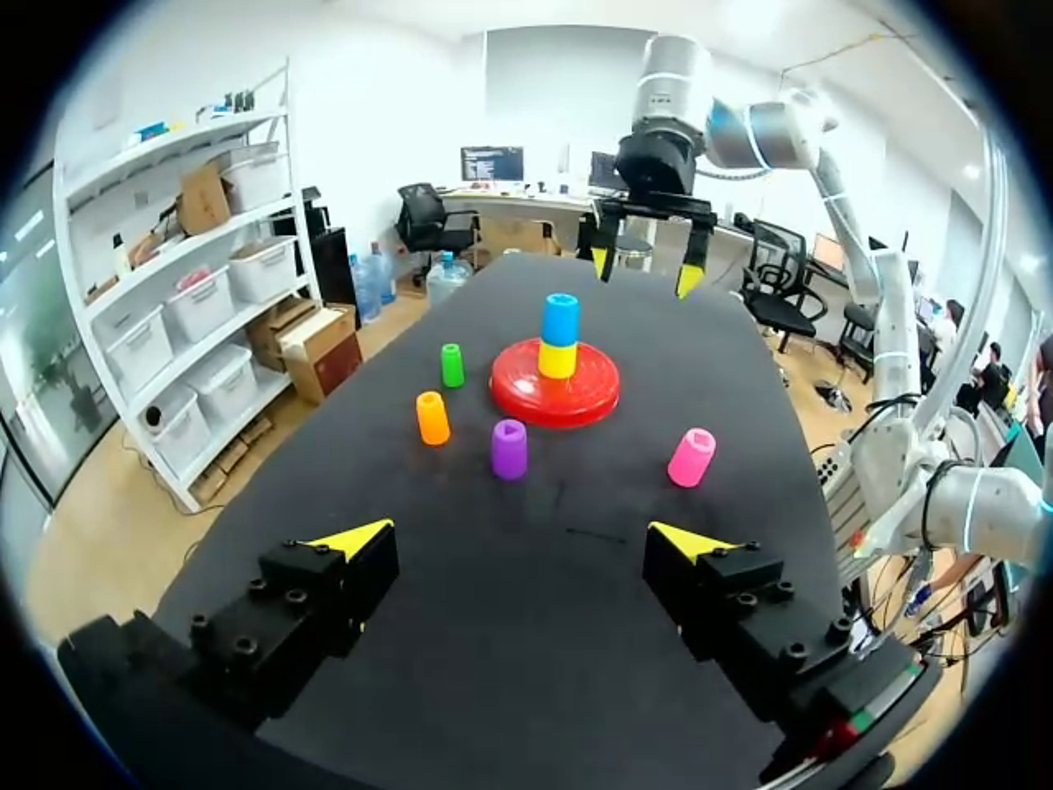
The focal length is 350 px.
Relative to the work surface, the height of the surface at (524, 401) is 2.3 centimetres.
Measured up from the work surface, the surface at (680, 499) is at 0.0 centimetres.
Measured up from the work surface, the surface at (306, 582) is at 20.7 centimetres.
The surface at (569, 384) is 2.5 centimetres above the work surface.
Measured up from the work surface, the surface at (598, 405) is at 2.0 centimetres.
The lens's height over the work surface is 27.9 centimetres.
